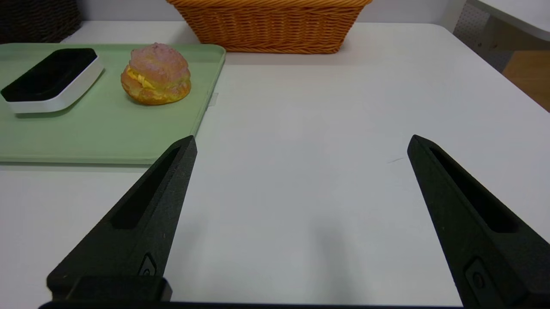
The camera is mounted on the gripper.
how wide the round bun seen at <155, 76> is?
about 7.8 cm
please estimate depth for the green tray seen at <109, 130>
about 30.1 cm
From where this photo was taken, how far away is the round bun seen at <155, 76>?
about 31.4 cm
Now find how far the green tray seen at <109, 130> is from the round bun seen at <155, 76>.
about 7.7 cm
